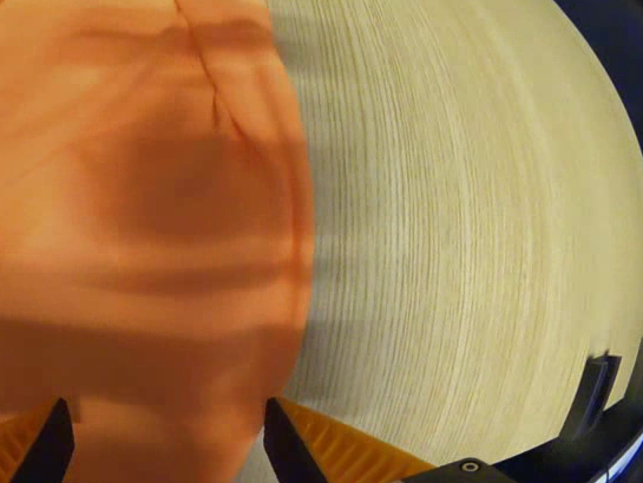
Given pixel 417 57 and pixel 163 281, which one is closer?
pixel 163 281

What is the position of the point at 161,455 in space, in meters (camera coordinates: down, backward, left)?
(0.109, -0.133, 0.061)

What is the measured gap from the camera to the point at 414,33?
0.22 m

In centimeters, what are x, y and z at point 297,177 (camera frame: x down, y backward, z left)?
(-3.1, -16.3, 0.9)

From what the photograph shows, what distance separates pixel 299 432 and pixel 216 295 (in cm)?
7.0

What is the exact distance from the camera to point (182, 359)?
0.14 m

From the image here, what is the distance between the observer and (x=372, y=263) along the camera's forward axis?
0.18 m

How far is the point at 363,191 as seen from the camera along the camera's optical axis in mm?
180

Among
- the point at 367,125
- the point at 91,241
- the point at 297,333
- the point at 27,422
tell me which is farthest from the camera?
the point at 367,125

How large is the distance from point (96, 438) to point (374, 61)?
0.863 ft

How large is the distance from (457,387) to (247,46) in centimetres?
22.4

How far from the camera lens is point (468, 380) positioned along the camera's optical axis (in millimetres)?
189

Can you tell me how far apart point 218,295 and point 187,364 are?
0.04 m

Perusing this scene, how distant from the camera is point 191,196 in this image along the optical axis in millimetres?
149

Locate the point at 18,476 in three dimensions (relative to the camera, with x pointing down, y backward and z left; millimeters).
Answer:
(77, -60, 74)

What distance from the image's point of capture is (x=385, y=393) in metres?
0.17

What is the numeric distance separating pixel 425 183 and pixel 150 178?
0.14m

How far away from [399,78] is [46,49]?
0.637 ft

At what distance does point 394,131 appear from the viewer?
0.19m

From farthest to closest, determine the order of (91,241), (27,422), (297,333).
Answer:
(297,333), (91,241), (27,422)

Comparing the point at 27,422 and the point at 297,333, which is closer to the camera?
the point at 27,422

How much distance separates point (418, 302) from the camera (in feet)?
0.60
